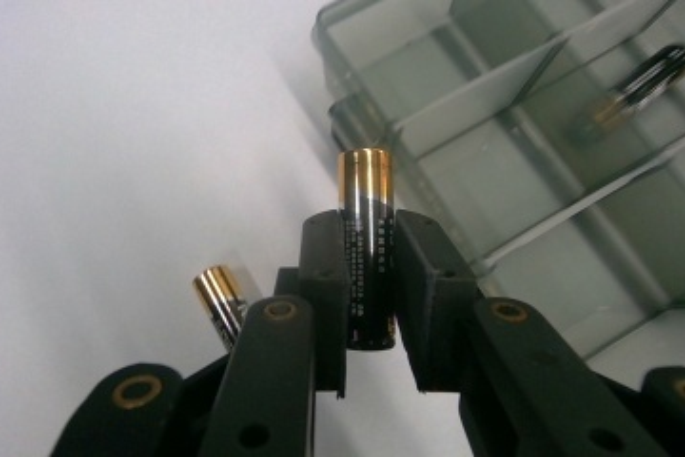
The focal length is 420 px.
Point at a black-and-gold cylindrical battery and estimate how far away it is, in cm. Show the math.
Position in the image: (364, 164)
Edges: (366, 149), (366, 349)
Span in pixels = 349 - 149 = 200 px
Physical span ≈ 4.6 cm
Distance from the camera = focal length × physical span / span in pixels = 420 × 4.6 / 200 = 9.7 cm
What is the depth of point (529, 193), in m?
0.161
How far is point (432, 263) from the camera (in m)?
0.077
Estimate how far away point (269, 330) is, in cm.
6.6
